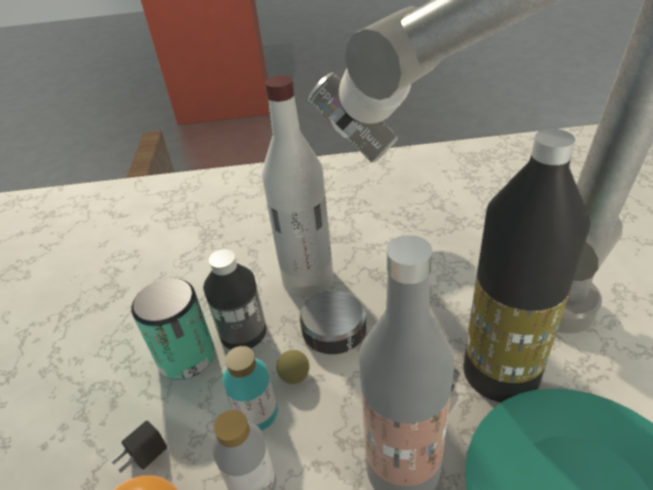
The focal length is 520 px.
**Q: distance between the can located at (x=173, y=328) and the bottle located at (x=242, y=453)? (in mm)**
178 mm

**From this vantage point, how far off is the can located at (x=173, y=328)? (in mm)**
584 mm

**Could you work out the distance between point (x=212, y=436) and point (x=258, y=95)? (in mm)**
2396 mm

**What is the depth value of point (x=503, y=478)? (in mm)**
517 mm

